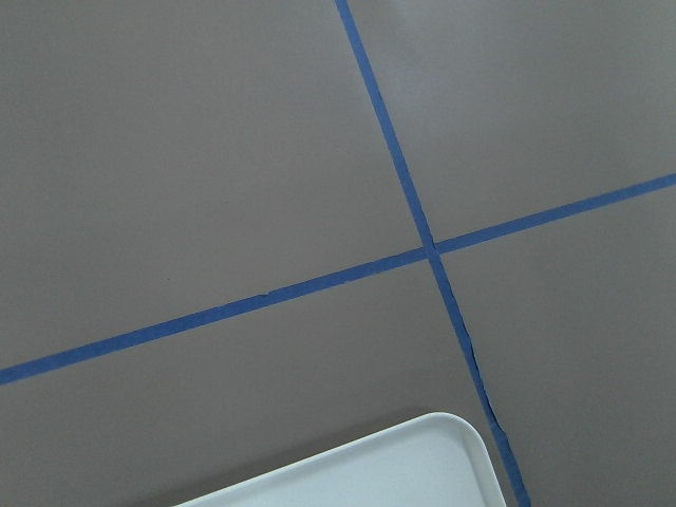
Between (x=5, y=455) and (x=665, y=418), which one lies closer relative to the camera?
(x=5, y=455)

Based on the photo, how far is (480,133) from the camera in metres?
0.418

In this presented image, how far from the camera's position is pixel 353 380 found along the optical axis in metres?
0.354

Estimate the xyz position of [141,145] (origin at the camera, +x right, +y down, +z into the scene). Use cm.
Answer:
(-15.0, -8.4, 37.2)

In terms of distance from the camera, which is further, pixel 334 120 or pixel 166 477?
pixel 334 120

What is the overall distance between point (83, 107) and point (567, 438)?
442 millimetres

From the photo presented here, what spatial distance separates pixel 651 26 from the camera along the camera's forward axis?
0.475m

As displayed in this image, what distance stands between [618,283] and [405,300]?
0.182m

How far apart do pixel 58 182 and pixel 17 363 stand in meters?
0.130

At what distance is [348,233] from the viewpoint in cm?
38.0

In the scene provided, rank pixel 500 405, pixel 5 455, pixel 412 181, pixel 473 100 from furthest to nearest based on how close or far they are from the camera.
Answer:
pixel 473 100
pixel 412 181
pixel 500 405
pixel 5 455

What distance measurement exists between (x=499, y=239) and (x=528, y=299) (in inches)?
2.08

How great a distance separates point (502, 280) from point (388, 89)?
0.185 metres

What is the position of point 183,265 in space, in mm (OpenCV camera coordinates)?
(-112, 7, 356)

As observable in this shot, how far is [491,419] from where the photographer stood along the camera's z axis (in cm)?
36.2

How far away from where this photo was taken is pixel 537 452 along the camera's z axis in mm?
361

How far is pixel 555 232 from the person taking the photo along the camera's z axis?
0.406m

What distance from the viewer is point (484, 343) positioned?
0.375 metres

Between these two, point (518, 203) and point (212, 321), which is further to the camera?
point (518, 203)

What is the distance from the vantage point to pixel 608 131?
438 mm

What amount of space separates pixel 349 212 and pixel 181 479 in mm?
221

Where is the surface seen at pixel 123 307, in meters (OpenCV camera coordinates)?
(-0.150, 0.036, 0.343)

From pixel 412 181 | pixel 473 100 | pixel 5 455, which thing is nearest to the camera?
pixel 5 455
